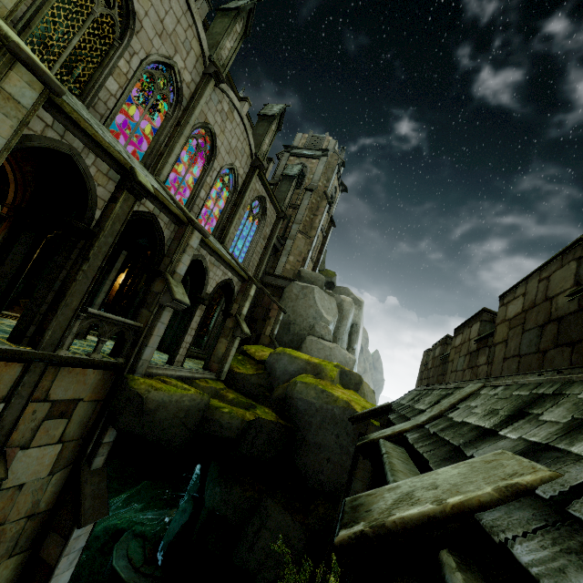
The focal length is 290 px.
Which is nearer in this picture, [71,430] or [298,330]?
[71,430]

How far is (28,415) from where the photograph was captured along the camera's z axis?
7336 millimetres

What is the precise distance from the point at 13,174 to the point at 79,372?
6007 mm

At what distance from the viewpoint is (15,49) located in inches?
205

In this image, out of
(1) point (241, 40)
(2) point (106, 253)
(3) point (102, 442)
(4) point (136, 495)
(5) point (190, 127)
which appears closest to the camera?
(2) point (106, 253)

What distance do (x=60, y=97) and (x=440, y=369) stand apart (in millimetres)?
12657

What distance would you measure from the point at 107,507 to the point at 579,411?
11830 millimetres

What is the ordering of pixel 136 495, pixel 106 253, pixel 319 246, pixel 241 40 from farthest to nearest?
pixel 319 246 > pixel 136 495 > pixel 241 40 > pixel 106 253

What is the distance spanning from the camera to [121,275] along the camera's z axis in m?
27.4

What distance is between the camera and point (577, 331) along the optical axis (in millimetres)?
3465

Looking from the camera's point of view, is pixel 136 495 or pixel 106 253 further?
pixel 136 495

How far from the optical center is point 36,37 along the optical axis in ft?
58.2

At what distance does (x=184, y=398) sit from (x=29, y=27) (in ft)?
38.1

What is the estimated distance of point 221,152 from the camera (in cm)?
1623

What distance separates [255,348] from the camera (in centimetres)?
1967

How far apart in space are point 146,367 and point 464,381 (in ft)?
31.5

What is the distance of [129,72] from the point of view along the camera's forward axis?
34.7ft

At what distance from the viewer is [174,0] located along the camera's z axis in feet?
37.6

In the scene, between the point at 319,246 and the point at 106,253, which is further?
the point at 319,246

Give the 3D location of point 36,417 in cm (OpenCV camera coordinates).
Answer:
(-658, 326, 753)

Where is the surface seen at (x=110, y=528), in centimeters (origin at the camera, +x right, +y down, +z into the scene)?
(-964, 1266, 1555)

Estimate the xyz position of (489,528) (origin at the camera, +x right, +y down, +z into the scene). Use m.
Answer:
(1.07, 1.28, 1.58)

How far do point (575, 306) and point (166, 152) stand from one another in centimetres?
1399
